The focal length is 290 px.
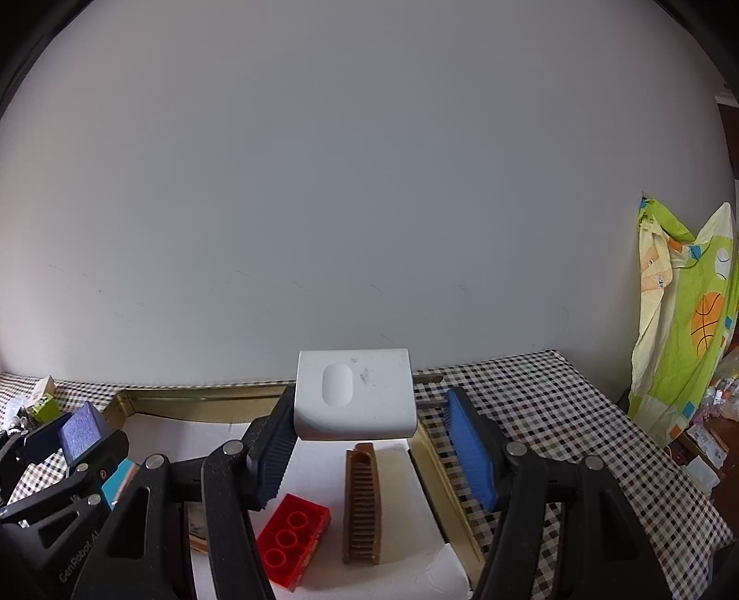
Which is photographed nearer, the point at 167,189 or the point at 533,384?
the point at 167,189

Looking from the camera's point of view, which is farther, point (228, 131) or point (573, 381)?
point (573, 381)

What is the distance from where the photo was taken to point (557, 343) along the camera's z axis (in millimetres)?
387

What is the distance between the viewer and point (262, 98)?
0.196 m

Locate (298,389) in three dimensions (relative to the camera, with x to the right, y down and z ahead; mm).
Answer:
(-27, 27, 103)

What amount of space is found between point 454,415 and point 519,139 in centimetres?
32.3

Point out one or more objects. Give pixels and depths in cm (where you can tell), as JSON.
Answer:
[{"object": "white charger", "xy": [354, 399], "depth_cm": 10.1}, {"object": "comb", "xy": [362, 502], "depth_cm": 16.1}, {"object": "white paper liner", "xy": [203, 443], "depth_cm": 20.5}, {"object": "colourful cloth", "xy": [683, 323]}]

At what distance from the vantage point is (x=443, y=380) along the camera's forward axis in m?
0.325

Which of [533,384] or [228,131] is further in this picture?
[533,384]

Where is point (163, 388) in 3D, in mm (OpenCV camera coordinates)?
(-196, 67, 210)

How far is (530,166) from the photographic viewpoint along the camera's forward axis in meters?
0.269

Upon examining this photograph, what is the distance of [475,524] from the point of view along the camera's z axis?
0.154 m

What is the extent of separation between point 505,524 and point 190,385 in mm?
362

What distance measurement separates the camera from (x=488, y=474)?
0.064 meters

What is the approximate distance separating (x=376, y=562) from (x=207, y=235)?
0.305m

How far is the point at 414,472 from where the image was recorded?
0.197 m

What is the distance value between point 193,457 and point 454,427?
21.9cm

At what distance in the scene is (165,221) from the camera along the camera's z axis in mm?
224
